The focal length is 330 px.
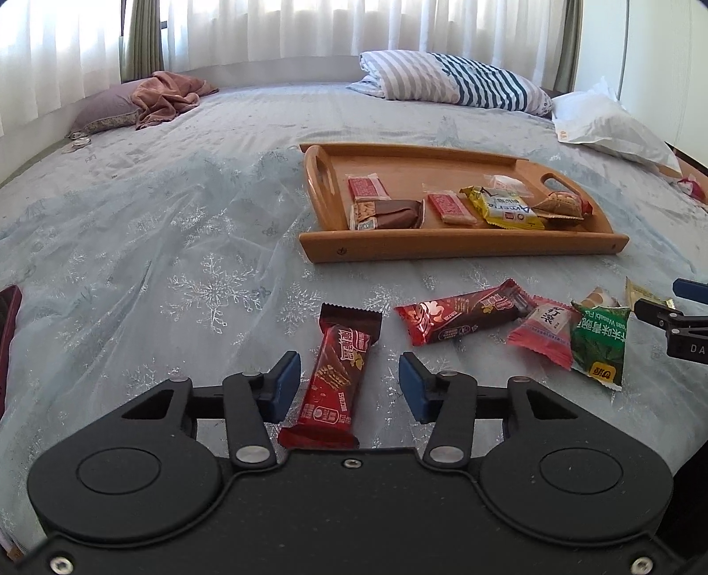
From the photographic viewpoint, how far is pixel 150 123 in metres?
0.758

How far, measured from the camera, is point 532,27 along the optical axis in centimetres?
126.4

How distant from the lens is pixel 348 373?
16.5 cm

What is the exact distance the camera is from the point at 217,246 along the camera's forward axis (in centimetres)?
26.6

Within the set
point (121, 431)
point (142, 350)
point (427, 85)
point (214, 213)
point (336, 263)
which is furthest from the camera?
point (427, 85)

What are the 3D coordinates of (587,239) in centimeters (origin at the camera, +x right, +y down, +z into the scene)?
(24.8, -4.1, 28.4)

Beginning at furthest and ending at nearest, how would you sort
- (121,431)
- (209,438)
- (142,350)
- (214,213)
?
(214,213) > (142,350) > (209,438) > (121,431)

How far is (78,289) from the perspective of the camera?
0.682ft

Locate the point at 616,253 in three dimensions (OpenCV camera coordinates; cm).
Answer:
(31.9, -3.1, 30.6)

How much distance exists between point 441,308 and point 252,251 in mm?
155

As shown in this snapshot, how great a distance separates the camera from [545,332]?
0.182 m

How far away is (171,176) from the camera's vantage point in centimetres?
36.5

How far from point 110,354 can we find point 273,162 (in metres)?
0.273

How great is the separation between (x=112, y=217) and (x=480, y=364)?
1.284 ft

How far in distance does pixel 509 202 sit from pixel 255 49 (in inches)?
61.56

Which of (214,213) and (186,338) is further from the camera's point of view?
(214,213)

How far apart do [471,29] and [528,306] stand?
1.811m

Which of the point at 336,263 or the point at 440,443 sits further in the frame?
the point at 336,263

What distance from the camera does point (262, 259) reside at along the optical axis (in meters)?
0.255

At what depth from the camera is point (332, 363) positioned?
6.63 inches

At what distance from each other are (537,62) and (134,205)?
2085 mm

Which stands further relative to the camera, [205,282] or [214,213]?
[214,213]

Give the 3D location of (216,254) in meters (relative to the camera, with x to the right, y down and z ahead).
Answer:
(-0.114, -0.021, 0.258)
